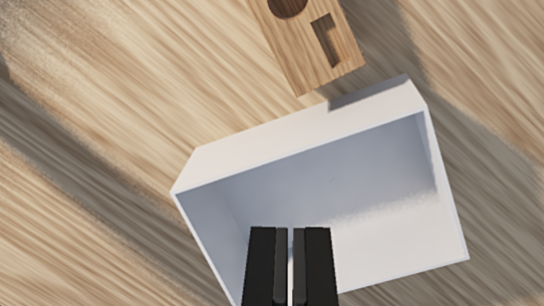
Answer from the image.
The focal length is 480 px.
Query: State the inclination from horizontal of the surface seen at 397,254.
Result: About 90°.
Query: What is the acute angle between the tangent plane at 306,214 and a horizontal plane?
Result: About 0°.
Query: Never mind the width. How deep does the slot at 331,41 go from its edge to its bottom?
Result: About 0.01 m.
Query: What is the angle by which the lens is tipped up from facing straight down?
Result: About 24°.
